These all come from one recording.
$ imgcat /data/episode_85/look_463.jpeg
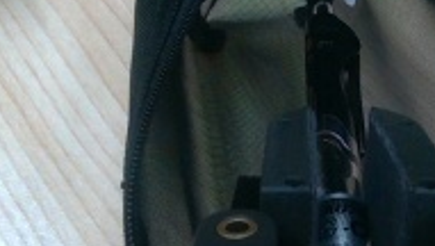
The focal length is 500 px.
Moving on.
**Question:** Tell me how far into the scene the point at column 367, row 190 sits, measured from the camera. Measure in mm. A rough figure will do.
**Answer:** 96

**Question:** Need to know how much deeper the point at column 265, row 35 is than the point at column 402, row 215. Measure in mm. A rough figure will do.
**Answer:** 123

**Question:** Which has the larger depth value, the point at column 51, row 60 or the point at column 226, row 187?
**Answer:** point at column 51, row 60

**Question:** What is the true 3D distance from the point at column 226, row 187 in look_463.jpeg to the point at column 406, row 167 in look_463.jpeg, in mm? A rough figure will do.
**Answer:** 99

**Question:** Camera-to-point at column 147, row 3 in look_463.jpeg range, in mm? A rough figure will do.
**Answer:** 130

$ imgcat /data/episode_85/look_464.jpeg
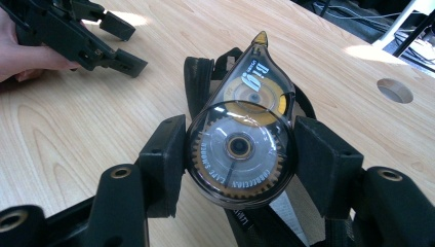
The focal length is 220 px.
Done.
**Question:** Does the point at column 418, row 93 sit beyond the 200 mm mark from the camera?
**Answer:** yes

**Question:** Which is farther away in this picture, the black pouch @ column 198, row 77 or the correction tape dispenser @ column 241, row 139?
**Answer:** black pouch

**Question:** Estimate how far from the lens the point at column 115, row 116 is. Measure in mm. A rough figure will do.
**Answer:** 240

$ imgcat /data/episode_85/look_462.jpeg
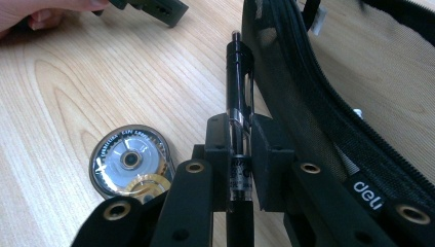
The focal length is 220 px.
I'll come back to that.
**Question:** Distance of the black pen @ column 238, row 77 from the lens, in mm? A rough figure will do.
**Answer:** 129

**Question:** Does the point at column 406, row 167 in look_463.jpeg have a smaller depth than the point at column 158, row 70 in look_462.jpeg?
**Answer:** yes

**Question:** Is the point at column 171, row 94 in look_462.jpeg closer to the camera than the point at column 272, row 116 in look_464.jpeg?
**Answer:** no

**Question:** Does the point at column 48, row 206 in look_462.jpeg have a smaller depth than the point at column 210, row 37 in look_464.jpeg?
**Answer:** yes

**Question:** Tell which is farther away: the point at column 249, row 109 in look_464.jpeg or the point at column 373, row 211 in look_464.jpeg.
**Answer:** point at column 249, row 109 in look_464.jpeg

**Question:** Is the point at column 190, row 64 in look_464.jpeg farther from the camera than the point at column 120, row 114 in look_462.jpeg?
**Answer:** yes

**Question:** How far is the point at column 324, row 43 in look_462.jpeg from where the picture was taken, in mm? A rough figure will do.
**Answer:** 223

